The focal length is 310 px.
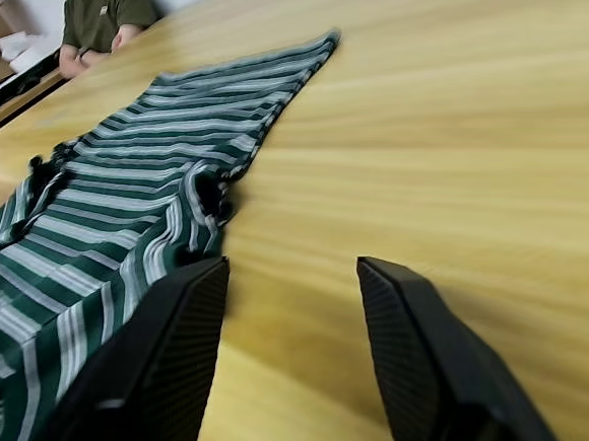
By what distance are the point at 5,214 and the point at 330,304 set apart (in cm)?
36.5

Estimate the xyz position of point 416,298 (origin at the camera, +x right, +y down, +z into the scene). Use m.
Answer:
(0.028, 0.018, 0.069)

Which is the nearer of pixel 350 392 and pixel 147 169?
pixel 350 392

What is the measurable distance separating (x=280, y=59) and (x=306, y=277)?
27.5 cm

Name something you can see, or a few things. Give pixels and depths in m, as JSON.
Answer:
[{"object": "shirt", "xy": [123, 176], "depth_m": 0.292}]

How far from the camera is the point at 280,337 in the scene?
0.421ft

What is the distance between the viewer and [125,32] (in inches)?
40.86

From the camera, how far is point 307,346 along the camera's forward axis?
121 mm

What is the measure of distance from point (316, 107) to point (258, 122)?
4.9cm

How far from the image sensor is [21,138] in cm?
62.8

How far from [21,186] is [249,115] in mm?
266

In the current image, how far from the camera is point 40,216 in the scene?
300 millimetres

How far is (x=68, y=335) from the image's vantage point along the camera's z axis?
6.46 inches

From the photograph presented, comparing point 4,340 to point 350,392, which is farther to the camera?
point 4,340

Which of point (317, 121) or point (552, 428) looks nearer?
point (552, 428)

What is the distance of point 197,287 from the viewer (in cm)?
7.5

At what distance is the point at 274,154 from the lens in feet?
0.73

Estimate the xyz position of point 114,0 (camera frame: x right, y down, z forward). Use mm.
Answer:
(-592, -723, 1047)
